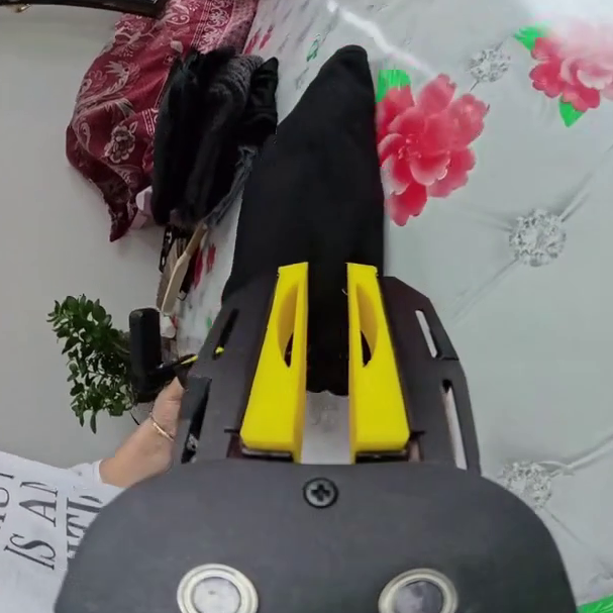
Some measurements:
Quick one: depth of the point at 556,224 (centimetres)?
About 11.7 cm from the camera.
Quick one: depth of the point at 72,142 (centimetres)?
About 94.5 cm from the camera.
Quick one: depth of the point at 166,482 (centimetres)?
About 4.9 cm from the camera.
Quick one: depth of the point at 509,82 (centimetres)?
About 12.7 cm from the camera.
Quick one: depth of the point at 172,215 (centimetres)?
About 64.4 cm from the camera.
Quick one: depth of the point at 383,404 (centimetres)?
About 6.9 cm from the camera.
